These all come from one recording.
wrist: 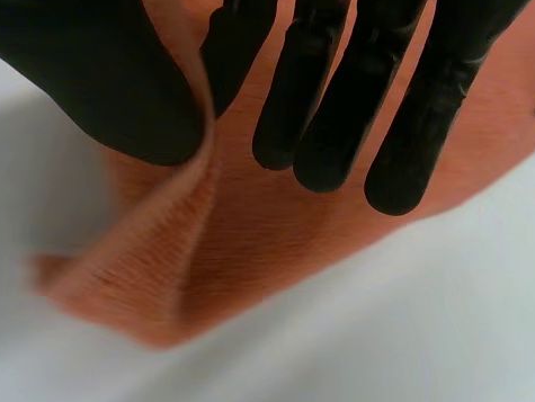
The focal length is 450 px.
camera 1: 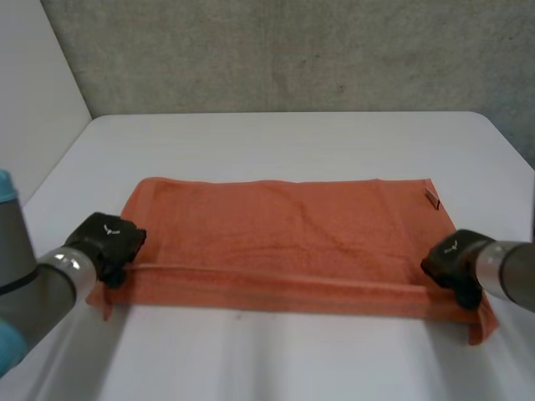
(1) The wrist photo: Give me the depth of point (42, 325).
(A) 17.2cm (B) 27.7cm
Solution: A
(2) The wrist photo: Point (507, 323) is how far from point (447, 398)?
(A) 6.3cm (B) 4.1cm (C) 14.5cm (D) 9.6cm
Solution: A
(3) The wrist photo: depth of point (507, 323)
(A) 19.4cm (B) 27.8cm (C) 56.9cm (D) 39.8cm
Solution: B
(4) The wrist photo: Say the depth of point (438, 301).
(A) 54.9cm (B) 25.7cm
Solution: B
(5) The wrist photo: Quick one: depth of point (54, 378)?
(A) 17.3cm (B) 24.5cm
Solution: A
